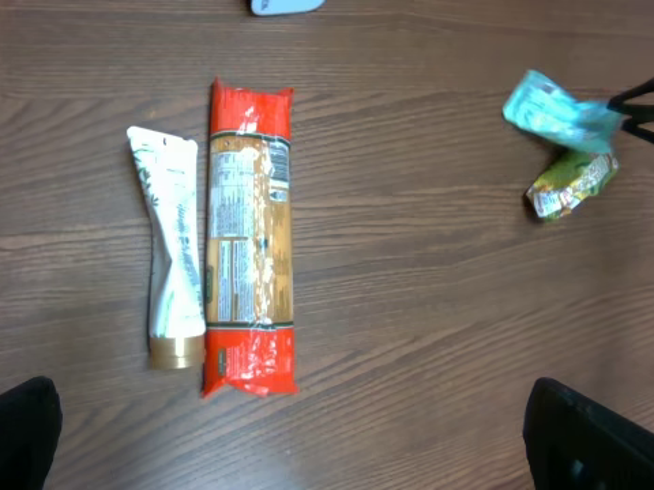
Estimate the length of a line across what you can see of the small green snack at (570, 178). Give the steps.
True size ≈ 5.8 cm
Edges: (557, 160), (584, 197)
Size in the image = √((584 − 557)² + (197 − 160)²) = 46 px
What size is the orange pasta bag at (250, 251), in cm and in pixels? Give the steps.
True size ≈ 28.5 cm
Edges: (250, 91), (250, 392)
Size in the image = 392 − 91 = 301 px
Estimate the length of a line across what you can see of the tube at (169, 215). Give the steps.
True size ≈ 20.8 cm
Edges: (161, 133), (185, 366)
Size in the image = √((185 − 161)² + (366 − 133)²) = 234 px
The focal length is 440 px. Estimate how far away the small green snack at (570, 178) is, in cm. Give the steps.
Distance = focal length × true size / size in the image = 440 × 5.8 / 46 = 55.5 cm
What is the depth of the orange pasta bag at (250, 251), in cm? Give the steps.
Distance = focal length × true size / size in the image = 440 × 28.5 / 301 = 41.7 cm
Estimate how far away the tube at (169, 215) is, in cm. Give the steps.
Distance = focal length × true size / size in the image = 440 × 20.8 / 234 = 39.1 cm
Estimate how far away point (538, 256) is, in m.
0.556
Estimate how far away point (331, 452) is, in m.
0.446
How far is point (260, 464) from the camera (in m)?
0.424
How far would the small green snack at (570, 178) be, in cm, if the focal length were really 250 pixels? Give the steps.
Distance = focal length × true size / size in the image = 250 × 5.8 / 46 = 31.5 cm
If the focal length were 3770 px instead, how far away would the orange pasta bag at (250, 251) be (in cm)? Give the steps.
Distance = focal length × true size / size in the image = 3770 × 28.5 / 301 = 357.0 cm
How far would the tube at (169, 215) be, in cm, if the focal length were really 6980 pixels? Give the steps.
Distance = focal length × true size / size in the image = 6980 × 20.8 / 234 = 620.4 cm
